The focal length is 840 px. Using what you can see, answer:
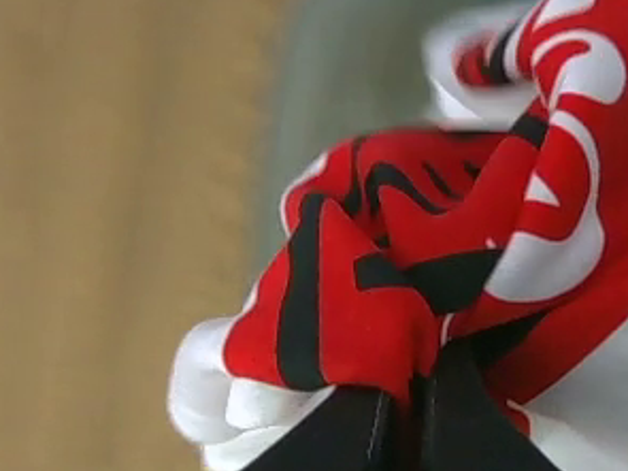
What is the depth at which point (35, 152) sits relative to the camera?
53.9 centimetres

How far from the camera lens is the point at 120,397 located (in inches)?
19.93

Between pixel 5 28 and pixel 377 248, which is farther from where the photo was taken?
pixel 5 28

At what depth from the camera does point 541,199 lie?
12.2 cm

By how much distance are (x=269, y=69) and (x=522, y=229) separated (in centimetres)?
33.2

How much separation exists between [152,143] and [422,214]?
0.37m

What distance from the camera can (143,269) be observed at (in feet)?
1.61

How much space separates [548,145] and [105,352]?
425mm

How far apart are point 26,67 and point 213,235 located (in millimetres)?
176

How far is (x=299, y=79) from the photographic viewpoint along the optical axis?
0.43 meters

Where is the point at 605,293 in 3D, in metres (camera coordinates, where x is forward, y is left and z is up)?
(0.129, -0.047, -0.009)

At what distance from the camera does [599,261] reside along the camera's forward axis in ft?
0.42

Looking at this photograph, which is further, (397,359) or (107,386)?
(107,386)

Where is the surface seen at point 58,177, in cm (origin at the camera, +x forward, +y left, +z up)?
(52.8, 14.9, 3.4)

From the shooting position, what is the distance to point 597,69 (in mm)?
126

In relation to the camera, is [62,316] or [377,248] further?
[62,316]

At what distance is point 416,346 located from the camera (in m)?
0.12

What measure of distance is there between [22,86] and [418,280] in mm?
470

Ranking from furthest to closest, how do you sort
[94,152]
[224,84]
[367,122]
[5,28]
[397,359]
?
[5,28] → [94,152] → [224,84] → [367,122] → [397,359]

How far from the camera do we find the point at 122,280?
50.2 cm

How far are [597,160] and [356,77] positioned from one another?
0.940 ft

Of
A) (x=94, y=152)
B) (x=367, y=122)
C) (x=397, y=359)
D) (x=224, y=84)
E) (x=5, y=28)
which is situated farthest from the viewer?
(x=5, y=28)

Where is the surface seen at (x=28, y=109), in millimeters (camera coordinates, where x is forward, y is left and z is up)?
(541, 171, 77)
